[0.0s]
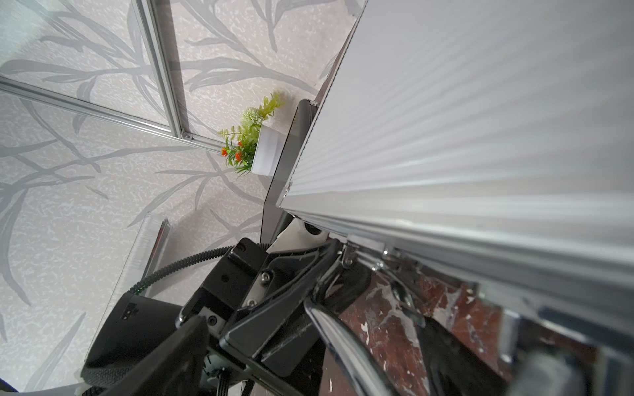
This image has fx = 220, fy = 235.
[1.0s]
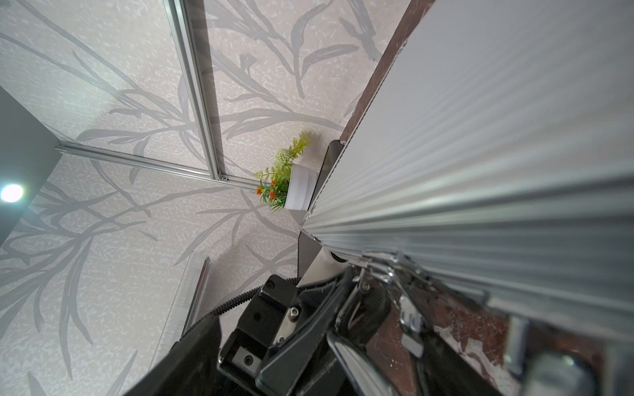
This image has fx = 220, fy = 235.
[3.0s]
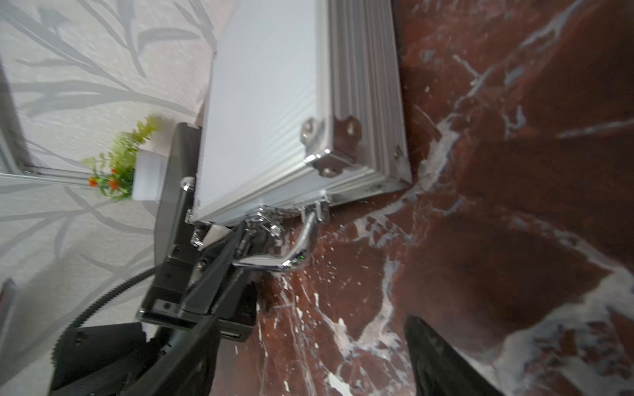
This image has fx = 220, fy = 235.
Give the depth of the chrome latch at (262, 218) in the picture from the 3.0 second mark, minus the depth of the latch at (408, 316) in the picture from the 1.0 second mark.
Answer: 0.083m
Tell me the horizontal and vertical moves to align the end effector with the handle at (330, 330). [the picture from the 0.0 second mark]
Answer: 0.009m right and 0.001m down
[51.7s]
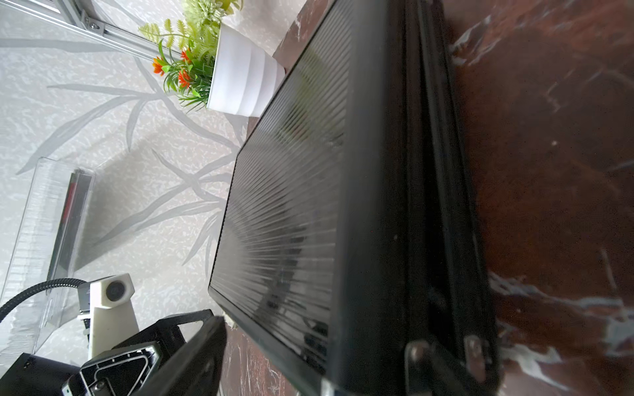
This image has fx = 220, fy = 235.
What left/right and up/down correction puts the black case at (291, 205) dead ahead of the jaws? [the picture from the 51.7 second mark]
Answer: 0.013m left and 0.020m up
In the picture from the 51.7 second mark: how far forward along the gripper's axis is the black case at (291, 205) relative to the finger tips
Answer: 0.065m
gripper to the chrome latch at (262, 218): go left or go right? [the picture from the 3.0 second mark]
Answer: left
